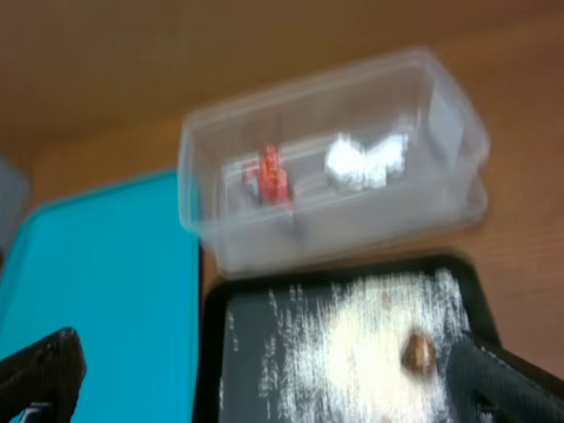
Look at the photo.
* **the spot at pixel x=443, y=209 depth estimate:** 0.439 meters
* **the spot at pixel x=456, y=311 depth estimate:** 0.377 meters
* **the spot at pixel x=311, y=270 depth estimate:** 0.436 meters
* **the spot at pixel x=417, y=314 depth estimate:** 0.384 meters
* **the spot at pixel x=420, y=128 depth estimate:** 0.516 meters
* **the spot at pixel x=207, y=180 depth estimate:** 0.526 meters
